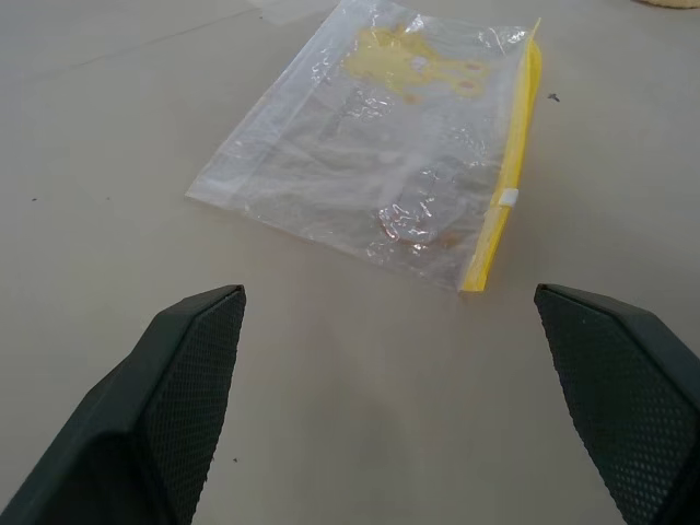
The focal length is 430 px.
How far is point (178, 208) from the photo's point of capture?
203mm

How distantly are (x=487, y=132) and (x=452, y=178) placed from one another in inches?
1.76

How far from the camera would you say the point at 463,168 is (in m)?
0.22

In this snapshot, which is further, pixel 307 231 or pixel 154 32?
pixel 154 32

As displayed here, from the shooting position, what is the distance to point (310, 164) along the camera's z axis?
221 millimetres

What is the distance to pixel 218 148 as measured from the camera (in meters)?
0.23

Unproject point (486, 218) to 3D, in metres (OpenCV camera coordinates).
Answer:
(0.065, -0.023, 0.205)

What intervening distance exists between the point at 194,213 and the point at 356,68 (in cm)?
14.0

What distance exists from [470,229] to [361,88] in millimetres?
115

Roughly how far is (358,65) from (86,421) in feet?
0.85

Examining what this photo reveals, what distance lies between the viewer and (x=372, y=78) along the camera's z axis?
0.857ft

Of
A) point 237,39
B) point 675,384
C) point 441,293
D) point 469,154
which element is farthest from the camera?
point 237,39

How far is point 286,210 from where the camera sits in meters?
0.20

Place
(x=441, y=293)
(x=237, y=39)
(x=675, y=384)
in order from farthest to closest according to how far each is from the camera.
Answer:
(x=237, y=39) → (x=441, y=293) → (x=675, y=384)

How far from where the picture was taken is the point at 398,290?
0.18 meters

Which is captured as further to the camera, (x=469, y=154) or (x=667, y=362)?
(x=469, y=154)

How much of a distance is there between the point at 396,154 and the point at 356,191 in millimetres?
35

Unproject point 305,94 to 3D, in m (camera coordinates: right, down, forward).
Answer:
(-0.025, -0.100, 0.249)

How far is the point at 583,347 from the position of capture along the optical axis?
82mm

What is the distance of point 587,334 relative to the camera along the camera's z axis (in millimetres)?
80

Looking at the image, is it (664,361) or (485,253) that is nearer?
(664,361)

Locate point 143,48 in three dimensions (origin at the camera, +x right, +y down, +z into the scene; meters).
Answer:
(-0.132, -0.141, 0.275)

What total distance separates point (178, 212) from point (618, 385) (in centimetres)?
18.6
